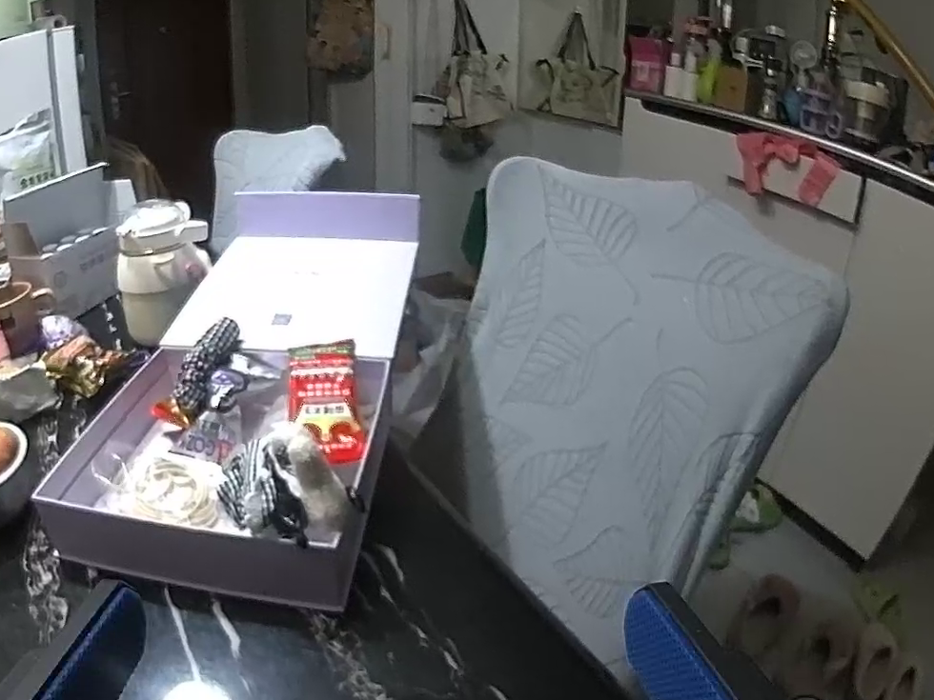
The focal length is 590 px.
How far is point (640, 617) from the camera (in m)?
0.108
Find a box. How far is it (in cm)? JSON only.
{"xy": [314, 267], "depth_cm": 61.8}
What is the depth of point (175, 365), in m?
0.535
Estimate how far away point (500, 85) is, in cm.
203.5
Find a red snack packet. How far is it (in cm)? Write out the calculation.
Location: (320, 374)
Opposite edges: (287, 409), (356, 400)
Span in pixels = √((356 - 287)² + (409 - 400)²) = 70 px
True span ≈ 5.4 cm
Depth = focal length × true span / span in pixels = 590 × 5.4 / 70 = 45.5 cm
